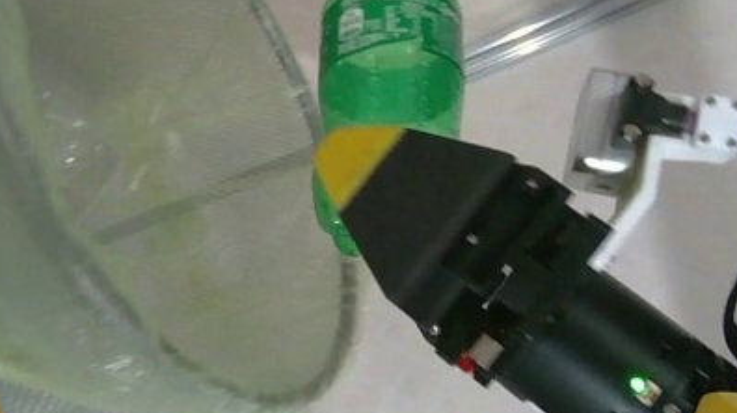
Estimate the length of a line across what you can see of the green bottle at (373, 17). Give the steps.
Physical size ≈ 5.7 cm
Opposite edges: (322, 16), (460, 20)
Size in pixels = √((460 - 322)² + (20 - 16)²) = 138 px
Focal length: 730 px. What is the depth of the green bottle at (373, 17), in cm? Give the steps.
Distance from the camera = focal length · physical size / size in pixels = 730 · 5.7 / 138 = 30.2 cm
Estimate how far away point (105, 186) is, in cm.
46.2
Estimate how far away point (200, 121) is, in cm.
44.0
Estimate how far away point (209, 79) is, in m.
0.432
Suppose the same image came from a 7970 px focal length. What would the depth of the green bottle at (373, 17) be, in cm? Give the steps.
Distance from the camera = focal length · physical size / size in pixels = 7970 · 5.7 / 138 = 329.2 cm
